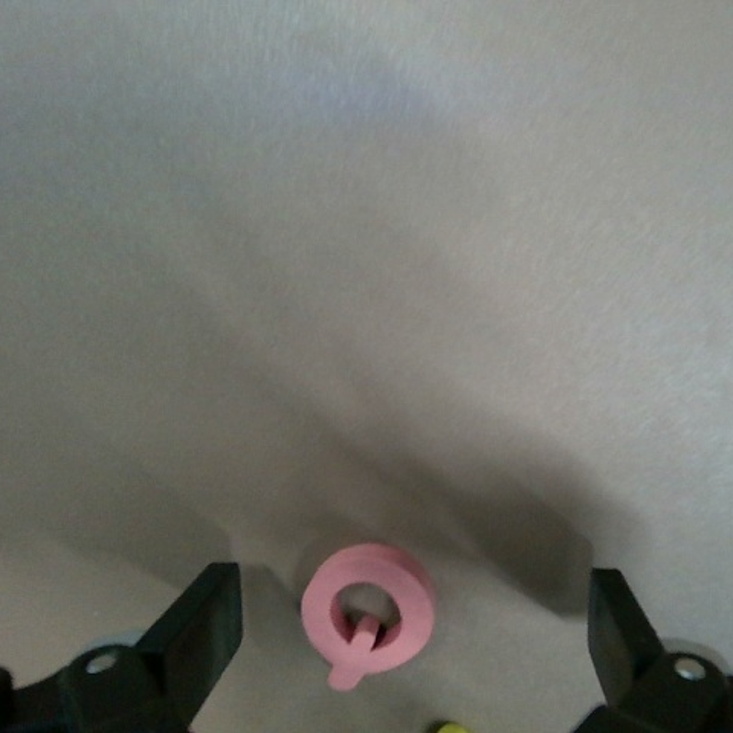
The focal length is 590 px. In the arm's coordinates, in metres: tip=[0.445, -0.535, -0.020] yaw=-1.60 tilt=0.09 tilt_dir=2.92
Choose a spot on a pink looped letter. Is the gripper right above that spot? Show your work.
Pink looped letter: pixel (367, 611)
Spot straight below the gripper: (416, 596)
Error right in the image ~ -0.012 m
Error up in the image ~ 0.002 m
Image right, in the arm's axes = (cos(yaw), sin(yaw)) = (cos(-1.60), sin(-1.60)) = (-0.029, -1.000)
Image up, in the arm's axes = (-sin(yaw), cos(yaw)) = (1.000, -0.029)
Move = error right * image right + error up * image up = -0.012 * (-0.029, -1.000) + 0.002 * (1.000, -0.029) = (0.002, 0.012) m
Target = tip + move = (0.445, -0.535) + (0.002, 0.012) = (0.447, -0.523) m
Distance to move = sqrt(0.002**2 + 0.012**2) = 0.012 m
Lined up (within 0.02 m)? 0.012 < 0.02, so yes
